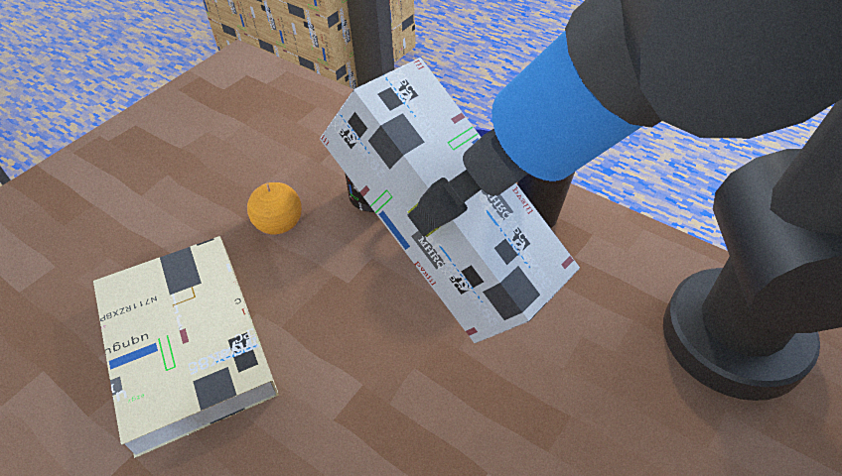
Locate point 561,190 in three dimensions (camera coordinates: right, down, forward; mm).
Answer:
(153, -51, 669)

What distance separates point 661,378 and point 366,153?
364 millimetres

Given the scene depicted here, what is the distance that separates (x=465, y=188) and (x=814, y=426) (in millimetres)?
421

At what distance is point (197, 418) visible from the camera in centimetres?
56.5

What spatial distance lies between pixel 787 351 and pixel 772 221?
16.9 cm

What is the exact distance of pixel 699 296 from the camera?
616 mm

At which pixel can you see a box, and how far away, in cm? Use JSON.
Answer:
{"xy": [474, 250], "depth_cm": 44.0}

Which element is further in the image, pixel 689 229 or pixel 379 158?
pixel 689 229

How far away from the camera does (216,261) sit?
66.8cm

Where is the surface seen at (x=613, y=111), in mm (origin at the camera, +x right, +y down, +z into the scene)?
(101, -67, 324)

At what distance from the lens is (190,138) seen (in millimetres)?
854

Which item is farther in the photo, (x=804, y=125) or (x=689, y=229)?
(x=804, y=125)

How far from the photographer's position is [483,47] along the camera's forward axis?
8.522 ft

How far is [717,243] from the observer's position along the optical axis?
1865 mm

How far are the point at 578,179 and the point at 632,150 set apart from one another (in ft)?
0.843

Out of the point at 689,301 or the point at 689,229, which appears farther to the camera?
the point at 689,229

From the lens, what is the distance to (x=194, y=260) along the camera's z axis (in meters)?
0.670

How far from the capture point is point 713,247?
701 millimetres
